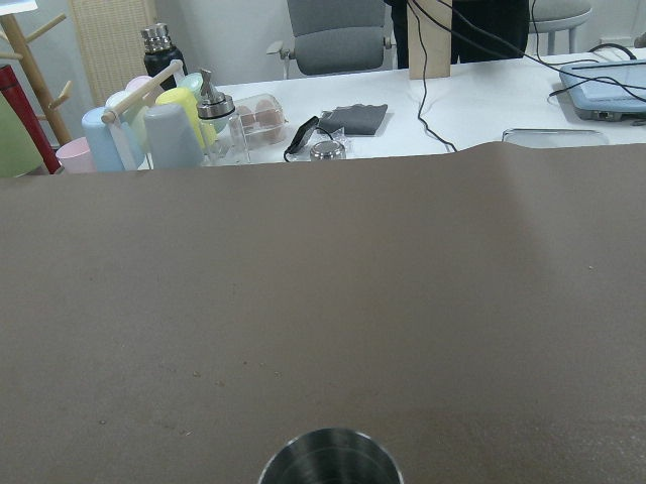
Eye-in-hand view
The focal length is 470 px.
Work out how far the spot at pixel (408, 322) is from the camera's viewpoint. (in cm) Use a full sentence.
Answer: The depth of the spot at pixel (408, 322) is 35.5 centimetres.
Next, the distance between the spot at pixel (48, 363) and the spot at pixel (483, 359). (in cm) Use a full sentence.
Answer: Between the spot at pixel (48, 363) and the spot at pixel (483, 359), the distance is 33.1 centimetres.
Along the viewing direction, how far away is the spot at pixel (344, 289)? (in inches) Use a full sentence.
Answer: The depth of the spot at pixel (344, 289) is 15.5 inches.
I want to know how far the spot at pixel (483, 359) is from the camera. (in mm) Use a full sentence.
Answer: The distance between the lens and the spot at pixel (483, 359) is 318 millimetres.
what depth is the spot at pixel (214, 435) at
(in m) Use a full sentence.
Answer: The range from the camera to the spot at pixel (214, 435) is 0.300 metres.
